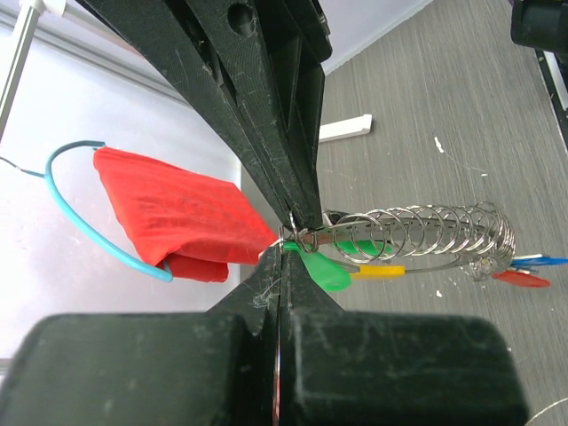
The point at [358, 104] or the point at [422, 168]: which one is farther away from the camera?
the point at [358, 104]
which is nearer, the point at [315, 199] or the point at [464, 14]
the point at [315, 199]
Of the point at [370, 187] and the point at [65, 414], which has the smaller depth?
the point at [65, 414]
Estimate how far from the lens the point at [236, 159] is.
roughly 1.023m
